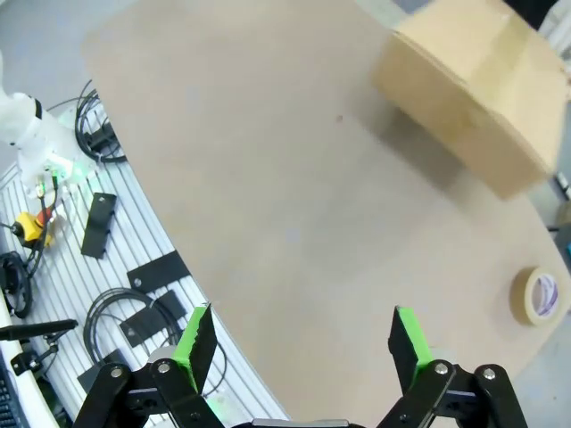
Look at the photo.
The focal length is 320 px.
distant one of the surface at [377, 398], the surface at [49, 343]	the surface at [49, 343]
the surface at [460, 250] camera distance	501mm
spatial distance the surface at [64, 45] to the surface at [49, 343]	1815mm
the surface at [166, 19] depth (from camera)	607mm
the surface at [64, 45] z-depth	1429mm
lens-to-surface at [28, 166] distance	583mm
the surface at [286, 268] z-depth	497mm
